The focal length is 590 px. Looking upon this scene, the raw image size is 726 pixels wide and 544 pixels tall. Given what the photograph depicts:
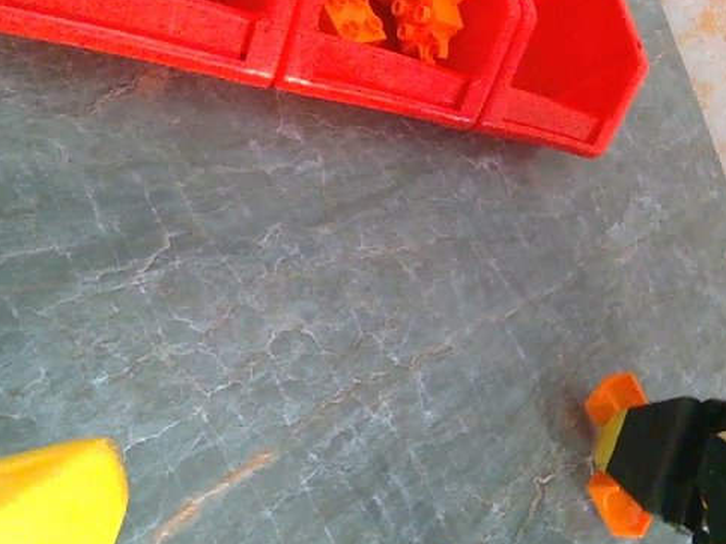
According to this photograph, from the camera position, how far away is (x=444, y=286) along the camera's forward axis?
1.050 ft

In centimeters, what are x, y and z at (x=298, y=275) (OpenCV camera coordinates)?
(-2.9, 0.2, 27.4)

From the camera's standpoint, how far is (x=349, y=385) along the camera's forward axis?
0.27 metres

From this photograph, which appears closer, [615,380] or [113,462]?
[113,462]

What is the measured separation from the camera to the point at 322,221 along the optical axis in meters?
0.29

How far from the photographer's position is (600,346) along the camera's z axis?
379 millimetres

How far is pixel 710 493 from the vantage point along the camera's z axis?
8.6cm

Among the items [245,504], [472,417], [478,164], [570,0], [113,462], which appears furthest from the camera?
[570,0]

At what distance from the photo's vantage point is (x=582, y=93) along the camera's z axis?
0.39 m

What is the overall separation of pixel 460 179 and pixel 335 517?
20.0cm

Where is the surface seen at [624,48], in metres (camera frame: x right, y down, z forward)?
(0.169, -0.144, 0.364)

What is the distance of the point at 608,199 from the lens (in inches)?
17.16

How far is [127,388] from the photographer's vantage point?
0.729 ft

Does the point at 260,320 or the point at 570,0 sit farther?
the point at 570,0

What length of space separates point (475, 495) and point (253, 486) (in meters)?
0.12

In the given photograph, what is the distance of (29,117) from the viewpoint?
230 millimetres

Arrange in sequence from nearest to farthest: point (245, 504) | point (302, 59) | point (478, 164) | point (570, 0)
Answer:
1. point (245, 504)
2. point (302, 59)
3. point (478, 164)
4. point (570, 0)

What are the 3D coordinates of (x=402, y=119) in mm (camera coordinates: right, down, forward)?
(23, -89, 339)

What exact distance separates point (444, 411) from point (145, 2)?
22.2 centimetres

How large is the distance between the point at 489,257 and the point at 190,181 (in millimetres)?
175

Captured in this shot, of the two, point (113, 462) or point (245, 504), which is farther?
point (245, 504)

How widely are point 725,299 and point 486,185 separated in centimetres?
28.3

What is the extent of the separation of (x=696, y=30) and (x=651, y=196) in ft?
0.97
